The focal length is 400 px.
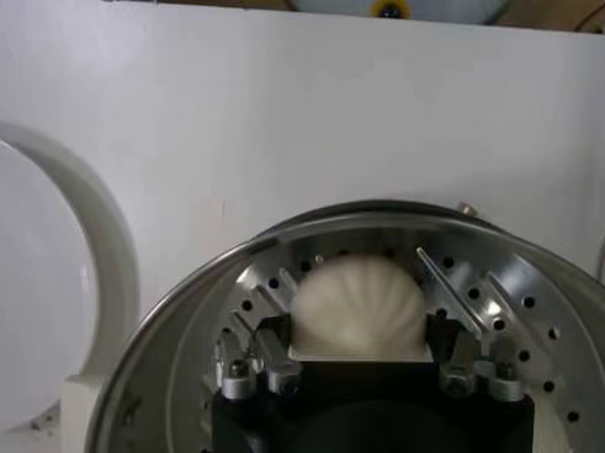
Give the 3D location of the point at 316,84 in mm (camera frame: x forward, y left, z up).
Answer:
(381, -14, 134)

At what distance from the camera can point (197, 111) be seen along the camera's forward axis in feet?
1.316

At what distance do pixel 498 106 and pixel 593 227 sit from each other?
0.145 m

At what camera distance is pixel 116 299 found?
43.7cm

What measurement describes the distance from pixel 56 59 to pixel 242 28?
0.188 meters

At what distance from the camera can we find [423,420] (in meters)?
0.126

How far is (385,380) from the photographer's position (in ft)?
0.503

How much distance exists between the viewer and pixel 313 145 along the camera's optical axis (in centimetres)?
38.7

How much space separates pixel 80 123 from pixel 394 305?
36.9 cm

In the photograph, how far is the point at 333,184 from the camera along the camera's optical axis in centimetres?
38.8

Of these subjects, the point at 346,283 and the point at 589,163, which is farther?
the point at 589,163

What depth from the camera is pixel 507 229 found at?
36.7cm

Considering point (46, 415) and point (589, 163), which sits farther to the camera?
point (46, 415)

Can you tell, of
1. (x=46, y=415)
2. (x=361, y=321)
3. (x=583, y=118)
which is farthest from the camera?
(x=46, y=415)

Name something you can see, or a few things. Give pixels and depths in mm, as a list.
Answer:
- baozi [357, 302]: 216 mm

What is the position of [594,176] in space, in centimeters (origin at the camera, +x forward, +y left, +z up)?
(34.9, -27.1, 4.6)

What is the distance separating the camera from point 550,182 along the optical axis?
1.167 ft

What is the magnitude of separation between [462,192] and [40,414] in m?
0.477
